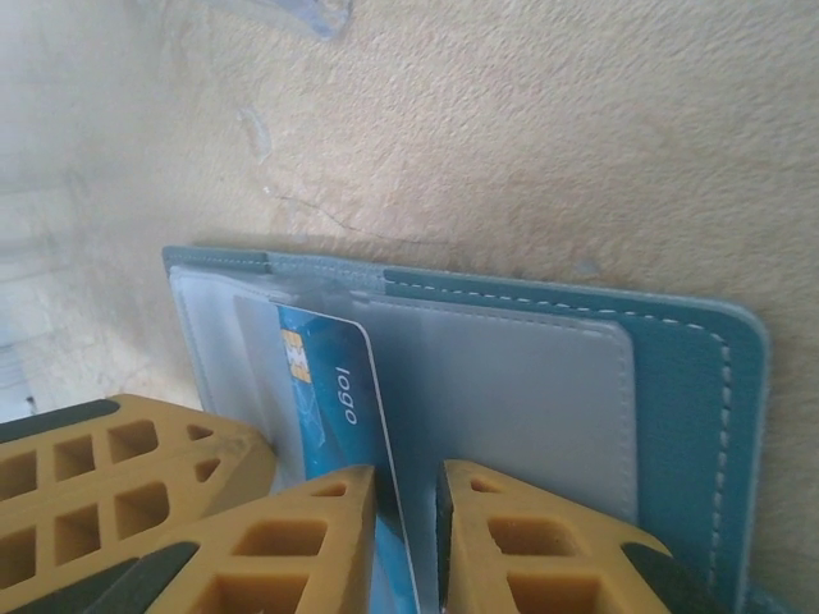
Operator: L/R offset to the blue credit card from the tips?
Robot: left by 0.015 metres
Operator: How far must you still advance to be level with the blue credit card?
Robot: 0.011 metres
